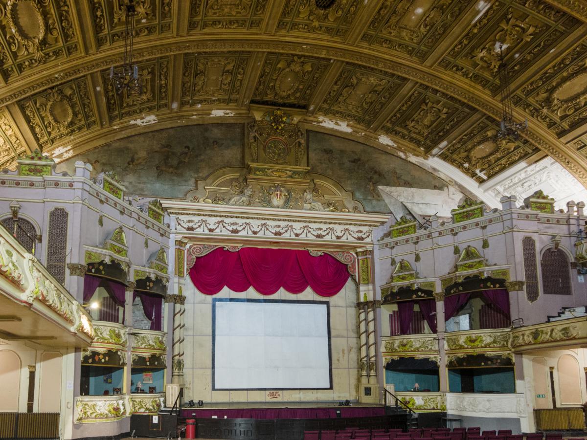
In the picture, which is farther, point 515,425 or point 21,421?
point 515,425

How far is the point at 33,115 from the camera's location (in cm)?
2192

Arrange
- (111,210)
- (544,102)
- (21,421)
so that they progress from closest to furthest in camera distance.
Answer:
(21,421)
(111,210)
(544,102)

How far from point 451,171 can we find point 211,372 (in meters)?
13.3

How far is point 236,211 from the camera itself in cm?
2500

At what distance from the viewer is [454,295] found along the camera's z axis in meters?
23.2

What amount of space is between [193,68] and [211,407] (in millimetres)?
12157

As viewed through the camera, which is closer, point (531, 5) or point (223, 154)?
point (531, 5)

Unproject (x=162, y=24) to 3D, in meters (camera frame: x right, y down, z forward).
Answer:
(-4.25, -6.34, 20.81)

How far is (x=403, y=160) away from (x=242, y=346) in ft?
34.8

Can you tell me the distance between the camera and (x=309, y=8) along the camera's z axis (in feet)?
69.6

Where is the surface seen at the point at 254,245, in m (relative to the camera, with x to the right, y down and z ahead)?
(-1.58, 1.01, 25.83)

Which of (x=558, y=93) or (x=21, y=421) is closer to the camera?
(x=21, y=421)

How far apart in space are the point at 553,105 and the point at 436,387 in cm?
1167

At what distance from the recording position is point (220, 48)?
22.4 m

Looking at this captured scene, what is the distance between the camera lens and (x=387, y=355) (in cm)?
2508

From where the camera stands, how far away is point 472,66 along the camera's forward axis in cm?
2339

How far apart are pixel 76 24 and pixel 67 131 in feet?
17.2

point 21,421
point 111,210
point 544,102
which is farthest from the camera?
point 544,102

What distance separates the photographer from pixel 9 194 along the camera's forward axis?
18328 mm

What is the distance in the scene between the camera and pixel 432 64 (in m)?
23.5

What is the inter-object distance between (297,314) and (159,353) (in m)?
6.61

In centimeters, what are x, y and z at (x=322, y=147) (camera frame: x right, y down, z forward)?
(124, -308, 2745)
